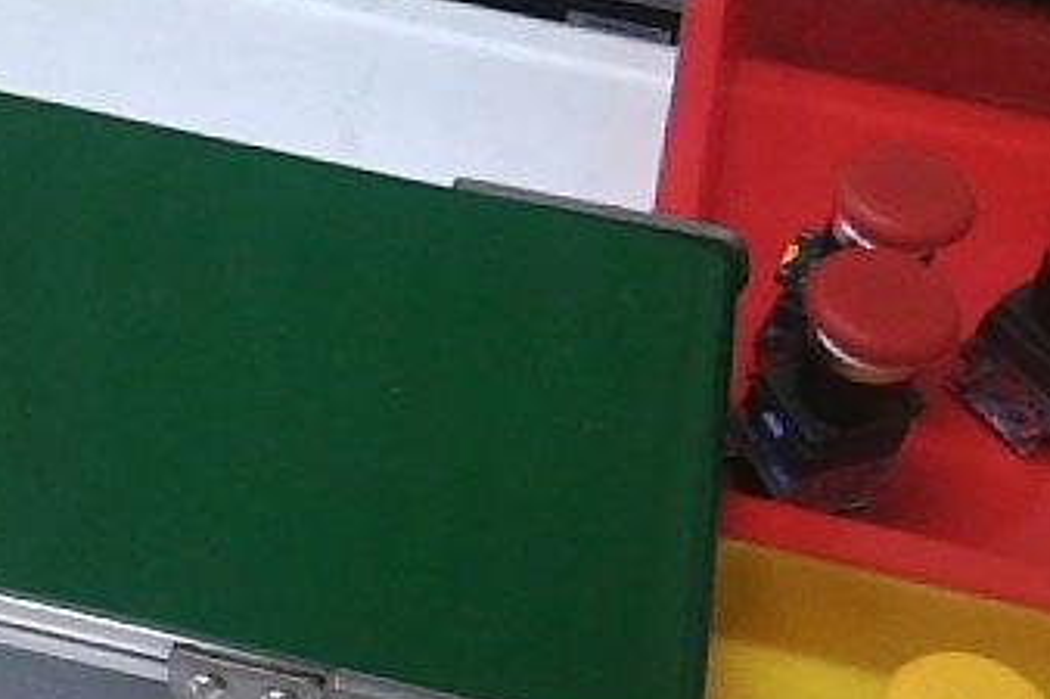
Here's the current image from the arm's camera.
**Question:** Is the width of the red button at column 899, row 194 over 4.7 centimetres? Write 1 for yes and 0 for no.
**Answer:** 0

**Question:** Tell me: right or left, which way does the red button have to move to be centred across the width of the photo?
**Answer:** Left.

